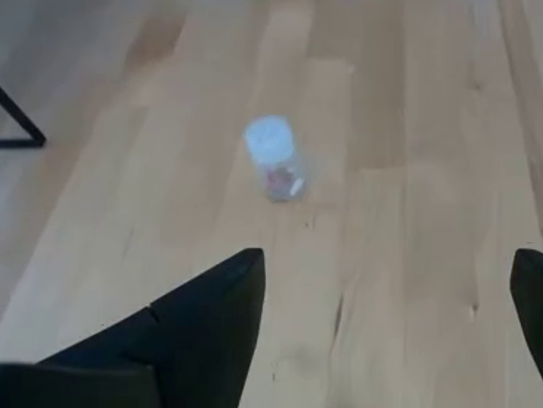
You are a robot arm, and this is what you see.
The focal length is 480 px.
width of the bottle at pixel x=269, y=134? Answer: 30 mm.
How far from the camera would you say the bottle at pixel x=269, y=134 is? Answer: 326 mm.
